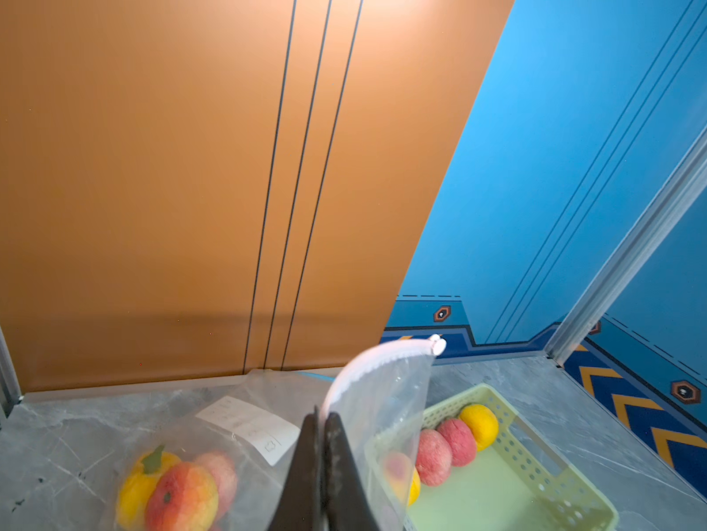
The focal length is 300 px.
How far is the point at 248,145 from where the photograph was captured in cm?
35.2

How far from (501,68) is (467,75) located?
58 millimetres

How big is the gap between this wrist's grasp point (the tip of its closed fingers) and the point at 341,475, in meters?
0.03

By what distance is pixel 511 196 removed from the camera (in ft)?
1.88

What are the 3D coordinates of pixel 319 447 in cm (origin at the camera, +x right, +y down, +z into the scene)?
(-0.9, 4.5, 7.9)

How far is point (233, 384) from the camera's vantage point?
0.50m

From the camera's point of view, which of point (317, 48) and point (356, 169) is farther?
point (356, 169)

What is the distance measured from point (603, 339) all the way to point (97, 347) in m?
1.11

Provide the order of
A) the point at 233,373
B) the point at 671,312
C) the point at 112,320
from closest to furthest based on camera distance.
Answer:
the point at 112,320 → the point at 233,373 → the point at 671,312

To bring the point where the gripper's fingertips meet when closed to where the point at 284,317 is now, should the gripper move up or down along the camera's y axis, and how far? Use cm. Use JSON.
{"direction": "down", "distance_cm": 3.6}

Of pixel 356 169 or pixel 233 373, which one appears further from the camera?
pixel 233 373

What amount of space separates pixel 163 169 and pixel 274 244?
6.59 inches

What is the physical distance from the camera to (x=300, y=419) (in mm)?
472

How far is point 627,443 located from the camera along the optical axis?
0.68 meters

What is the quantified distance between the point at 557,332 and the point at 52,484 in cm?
108.7

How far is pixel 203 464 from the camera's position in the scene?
292mm

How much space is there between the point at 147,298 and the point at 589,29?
0.73 meters

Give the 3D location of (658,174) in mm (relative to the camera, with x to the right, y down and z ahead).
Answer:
(642, -183, 698)

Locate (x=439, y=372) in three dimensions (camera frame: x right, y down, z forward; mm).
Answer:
(183, 220, 679)

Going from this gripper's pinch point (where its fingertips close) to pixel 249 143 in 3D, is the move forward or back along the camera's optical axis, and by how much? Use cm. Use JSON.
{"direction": "forward", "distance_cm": 25.6}

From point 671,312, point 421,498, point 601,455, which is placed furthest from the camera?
point 671,312

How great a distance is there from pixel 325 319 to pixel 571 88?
533mm

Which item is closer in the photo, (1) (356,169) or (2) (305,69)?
(2) (305,69)

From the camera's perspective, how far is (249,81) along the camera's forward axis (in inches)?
12.57

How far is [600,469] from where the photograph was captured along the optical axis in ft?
1.98

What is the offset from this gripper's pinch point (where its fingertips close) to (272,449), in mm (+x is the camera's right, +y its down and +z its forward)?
(-81, 140, 227)

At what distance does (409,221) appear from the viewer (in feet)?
1.67
